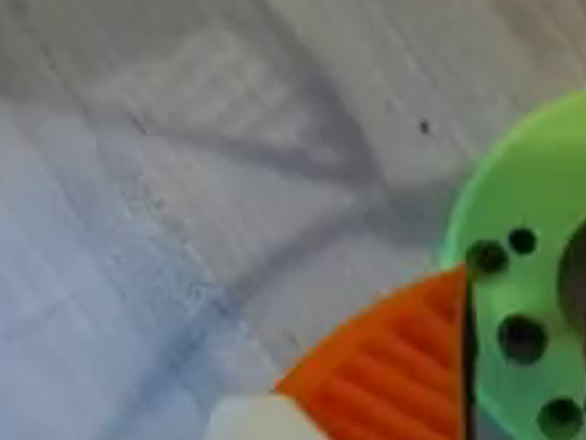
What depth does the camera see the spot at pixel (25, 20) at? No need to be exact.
It's 25 cm away.
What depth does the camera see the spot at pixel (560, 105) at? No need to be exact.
It's 20 cm away.
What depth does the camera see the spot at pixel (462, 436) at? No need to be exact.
It's 16 cm away.
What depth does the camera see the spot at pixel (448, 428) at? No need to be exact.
It's 16 cm away.
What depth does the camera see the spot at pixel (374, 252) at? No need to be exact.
It's 23 cm away.
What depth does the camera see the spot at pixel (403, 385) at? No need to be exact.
It's 17 cm away.
